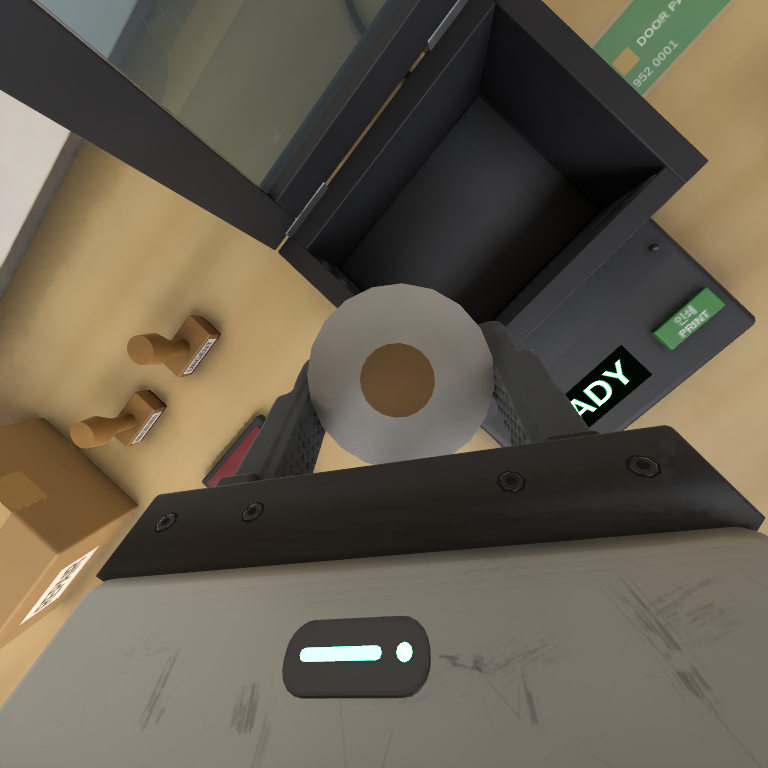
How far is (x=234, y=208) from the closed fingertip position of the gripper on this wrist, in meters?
0.12

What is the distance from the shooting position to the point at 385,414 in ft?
0.40

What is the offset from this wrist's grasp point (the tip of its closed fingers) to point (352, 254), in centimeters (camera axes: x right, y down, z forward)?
(-3.6, -10.0, 12.9)

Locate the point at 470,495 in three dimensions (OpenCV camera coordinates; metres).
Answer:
(0.015, 0.019, 0.057)

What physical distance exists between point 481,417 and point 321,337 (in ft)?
0.22

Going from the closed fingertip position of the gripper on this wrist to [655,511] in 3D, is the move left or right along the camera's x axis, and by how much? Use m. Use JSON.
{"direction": "right", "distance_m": 0.031}

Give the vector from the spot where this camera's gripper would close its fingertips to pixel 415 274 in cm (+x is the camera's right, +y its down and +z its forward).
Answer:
(1.8, -8.1, 12.4)

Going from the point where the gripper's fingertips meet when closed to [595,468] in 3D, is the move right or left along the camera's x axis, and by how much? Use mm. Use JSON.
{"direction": "right", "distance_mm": 27}

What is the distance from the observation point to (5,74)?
0.09 m

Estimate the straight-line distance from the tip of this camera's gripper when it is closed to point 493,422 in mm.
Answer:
158

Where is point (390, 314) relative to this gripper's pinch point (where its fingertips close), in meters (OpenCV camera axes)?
(-0.006, -0.013, -0.035)

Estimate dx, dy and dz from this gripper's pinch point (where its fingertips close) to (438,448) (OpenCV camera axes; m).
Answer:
(0.012, 0.036, -0.030)

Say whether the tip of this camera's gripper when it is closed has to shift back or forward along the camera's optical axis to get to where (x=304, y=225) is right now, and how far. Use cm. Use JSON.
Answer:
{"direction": "forward", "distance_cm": 6.2}

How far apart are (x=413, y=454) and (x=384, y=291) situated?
6.2 centimetres

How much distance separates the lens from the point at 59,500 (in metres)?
0.34

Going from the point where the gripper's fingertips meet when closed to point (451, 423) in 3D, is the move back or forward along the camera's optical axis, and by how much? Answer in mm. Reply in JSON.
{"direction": "back", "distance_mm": 32}

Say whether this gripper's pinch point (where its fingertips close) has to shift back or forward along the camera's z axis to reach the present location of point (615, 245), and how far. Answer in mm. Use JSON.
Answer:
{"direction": "forward", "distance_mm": 38}

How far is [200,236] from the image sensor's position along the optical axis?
329 mm

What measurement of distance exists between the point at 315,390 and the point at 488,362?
2.58 inches

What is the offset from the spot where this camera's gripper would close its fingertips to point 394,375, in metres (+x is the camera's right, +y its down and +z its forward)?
(-0.005, 0.009, -0.032)
